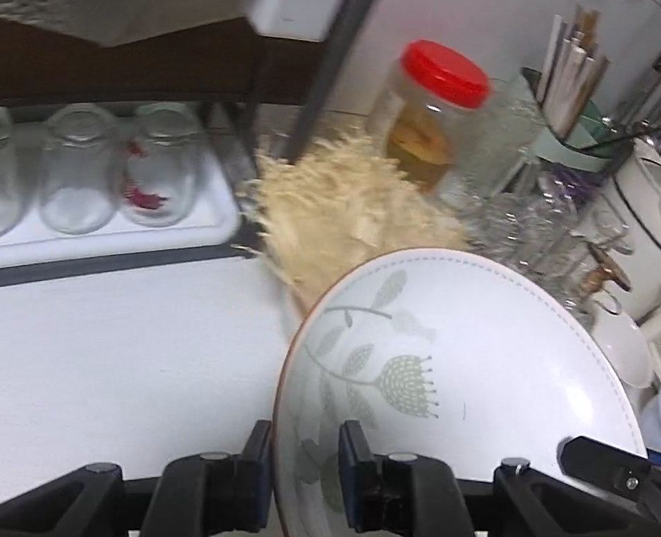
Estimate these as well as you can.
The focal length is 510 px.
the depth at the white bench near (x=49, y=363) (centimeters)?
Answer:
30.0
Estimate depth: the wide plate near (x=455, y=363). In centimeters, please.
Answer:
21.0
Checking: how far is the wide plate near (x=455, y=363) from the dark metal rack near (x=69, y=267) (centimeters)?
Answer:
28.0
